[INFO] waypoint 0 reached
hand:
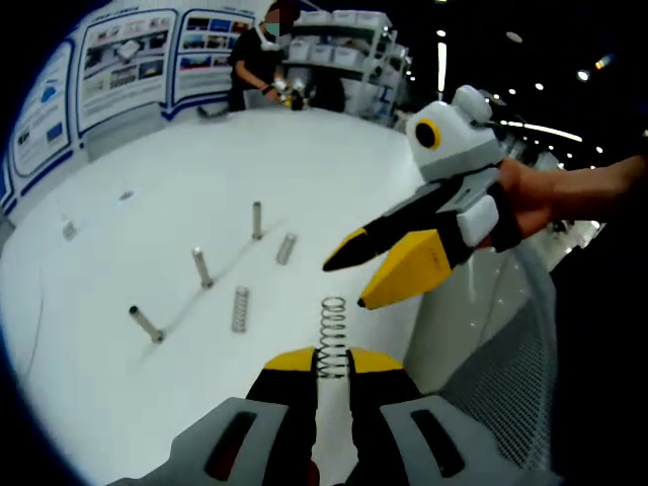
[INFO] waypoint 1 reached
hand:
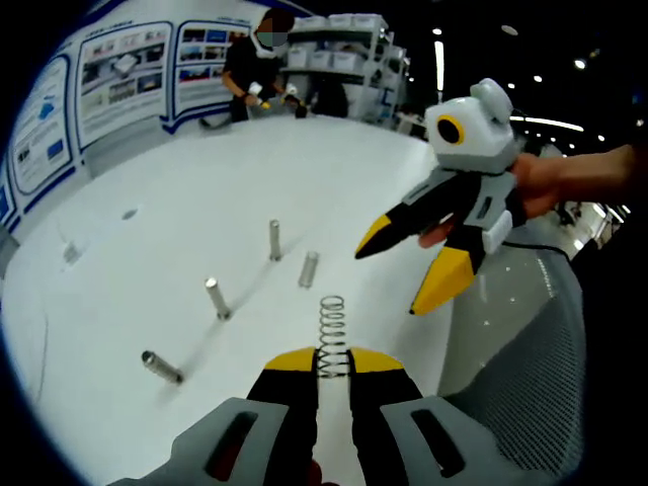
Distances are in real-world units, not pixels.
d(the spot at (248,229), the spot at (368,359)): 28.7 centimeters
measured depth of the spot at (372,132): 118.2 centimeters
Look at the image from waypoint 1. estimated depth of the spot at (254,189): 42.1 centimeters
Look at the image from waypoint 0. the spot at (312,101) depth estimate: 200.2 centimeters
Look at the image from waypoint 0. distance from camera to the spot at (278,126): 83.6 centimeters
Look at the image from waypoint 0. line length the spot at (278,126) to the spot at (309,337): 91.4 centimeters
